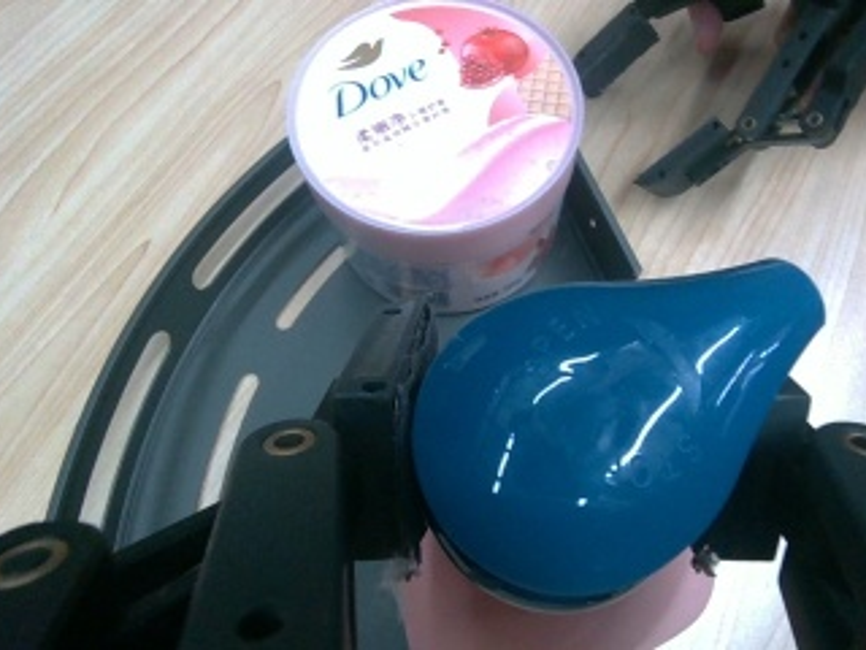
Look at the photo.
Input: open gripper how much for the glossy blue drop-shaped cap?
Output: 0.046 meters.
Input: Depth to the pink Dove jar, please.
Output: 0.191 meters.
Input: How far from the camera would you say the glossy blue drop-shaped cap is?
Output: 0.075 meters.
